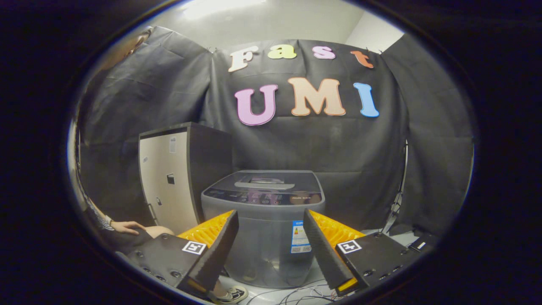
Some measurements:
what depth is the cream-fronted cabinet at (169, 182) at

0.374 m

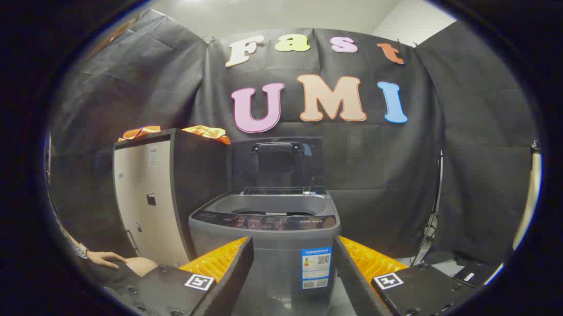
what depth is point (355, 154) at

0.797 m

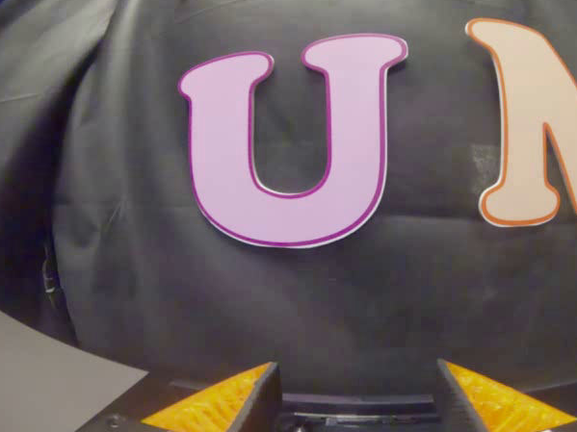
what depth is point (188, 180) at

0.434 m

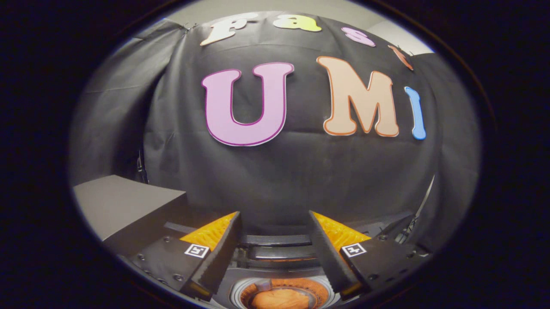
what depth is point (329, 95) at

0.366 m

